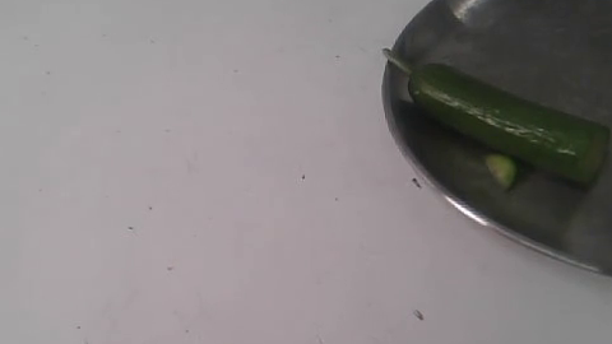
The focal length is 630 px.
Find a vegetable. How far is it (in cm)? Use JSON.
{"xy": [505, 121], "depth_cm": 27.8}
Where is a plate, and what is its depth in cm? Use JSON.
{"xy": [588, 51], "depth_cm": 33.8}
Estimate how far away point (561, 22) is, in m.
0.356
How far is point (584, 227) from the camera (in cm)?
25.9
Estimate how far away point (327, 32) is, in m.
0.401
